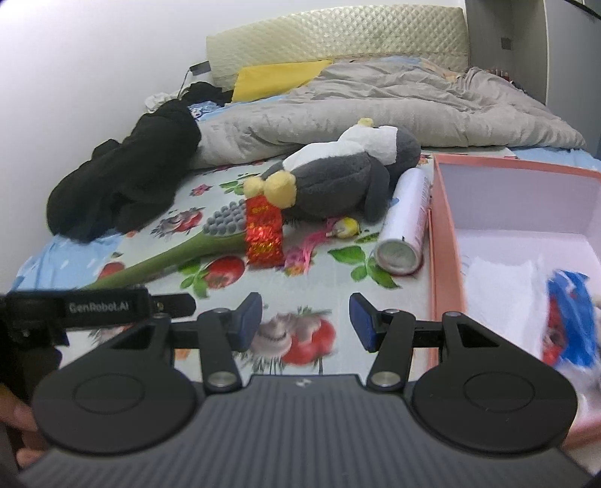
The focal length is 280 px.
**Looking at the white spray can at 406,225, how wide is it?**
About 5.6 cm

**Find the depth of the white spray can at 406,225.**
About 32.8 cm

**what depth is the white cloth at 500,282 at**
About 26.9 cm

